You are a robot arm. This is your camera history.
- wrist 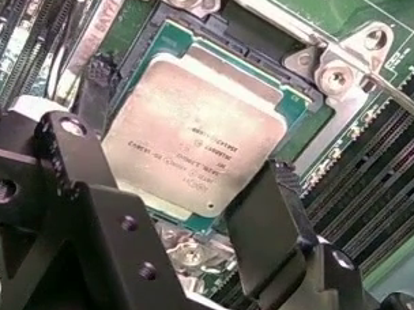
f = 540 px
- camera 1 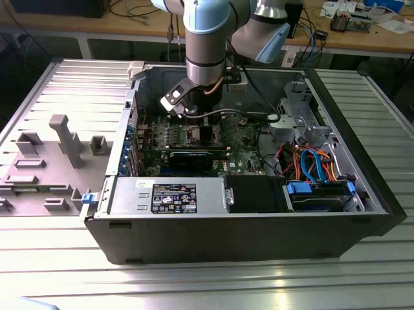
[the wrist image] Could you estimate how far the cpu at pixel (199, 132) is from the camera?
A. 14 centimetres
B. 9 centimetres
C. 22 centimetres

A

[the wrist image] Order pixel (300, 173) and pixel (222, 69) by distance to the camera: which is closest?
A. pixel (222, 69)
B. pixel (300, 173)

A

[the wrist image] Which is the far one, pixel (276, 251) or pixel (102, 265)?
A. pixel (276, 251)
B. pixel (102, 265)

A

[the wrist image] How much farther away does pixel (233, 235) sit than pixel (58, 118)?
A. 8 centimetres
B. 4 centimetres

B

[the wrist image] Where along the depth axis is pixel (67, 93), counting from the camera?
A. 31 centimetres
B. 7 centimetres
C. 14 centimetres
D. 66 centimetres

C

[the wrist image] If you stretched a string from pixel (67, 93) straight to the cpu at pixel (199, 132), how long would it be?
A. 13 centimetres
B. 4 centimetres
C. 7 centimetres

B

